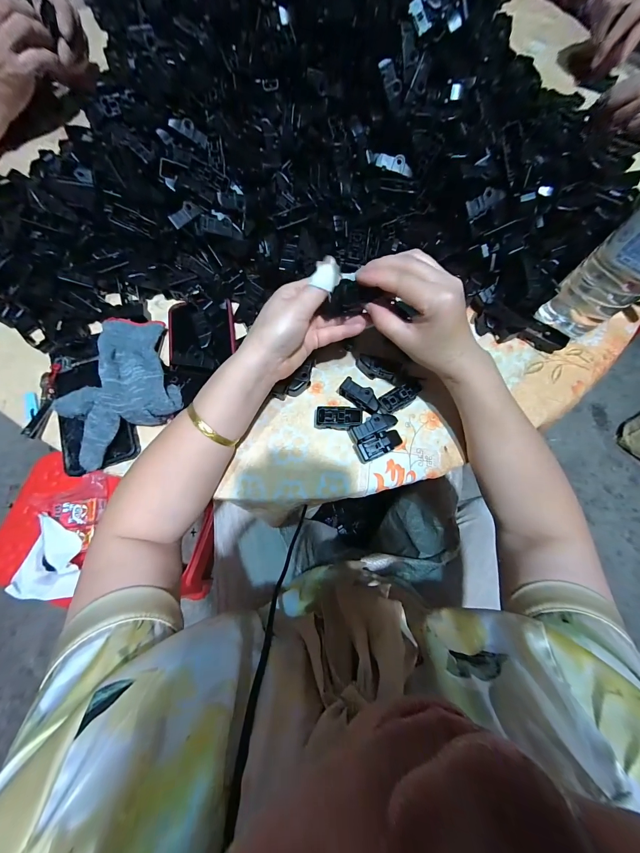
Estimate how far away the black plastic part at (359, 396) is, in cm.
34.0
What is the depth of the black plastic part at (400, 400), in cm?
34.2
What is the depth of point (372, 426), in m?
0.321
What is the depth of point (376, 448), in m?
0.319
